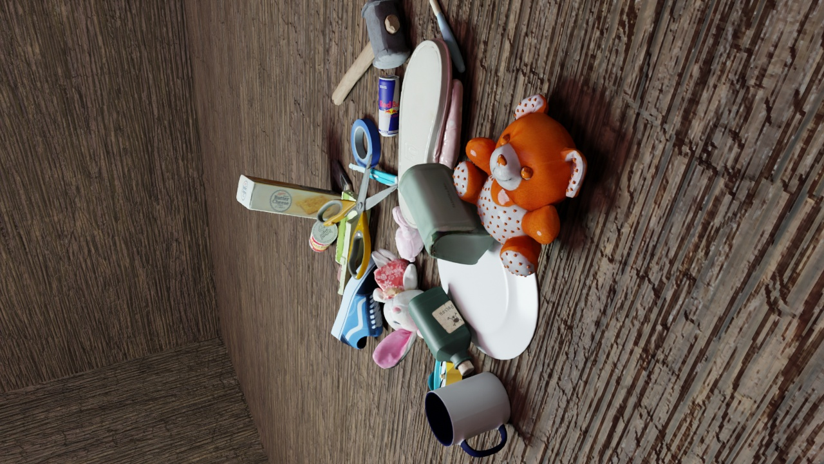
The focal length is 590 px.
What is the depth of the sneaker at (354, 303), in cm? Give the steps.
Opposite edges: (371, 257), (344, 343)
Physical size across the view ≈ 18.0 cm
Apparent size = √((371 − 344)² + (343 − 257)²) = 90 px
Distance = focal length × physical size / apparent size = 590 × 18.0 / 90 = 118.0 cm
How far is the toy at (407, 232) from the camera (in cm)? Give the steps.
Opposite edges: (395, 206), (413, 261)
Physical size across the view ≈ 9.3 cm
Apparent size = √((413 − 395)² + (261 − 206)²) = 58 px
Distance = focal length × physical size / apparent size = 590 × 9.3 / 58 = 94.6 cm
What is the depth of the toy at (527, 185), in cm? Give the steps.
Opposite edges: (466, 144), (539, 256)
Physical size across the view ≈ 14.6 cm
Apparent size = √((539 − 466)² + (256 − 144)²) = 134 px
Distance = focal length × physical size / apparent size = 590 × 14.6 / 134 = 64.3 cm
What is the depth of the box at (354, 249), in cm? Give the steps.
Opposite edges: (342, 191), (342, 295)
Physical size across the view ≈ 20.6 cm
Apparent size = 295 − 191 = 104 px
Distance = focal length × physical size / apparent size = 590 × 20.6 / 104 = 116.9 cm
